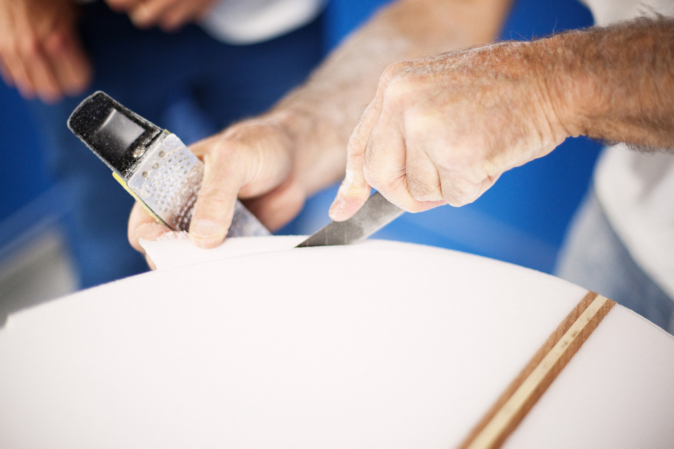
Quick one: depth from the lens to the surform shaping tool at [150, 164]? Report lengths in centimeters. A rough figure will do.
About 37 cm.
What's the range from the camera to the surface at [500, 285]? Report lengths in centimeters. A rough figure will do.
About 37 cm.
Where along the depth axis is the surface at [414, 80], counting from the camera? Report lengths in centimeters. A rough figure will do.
About 32 cm.
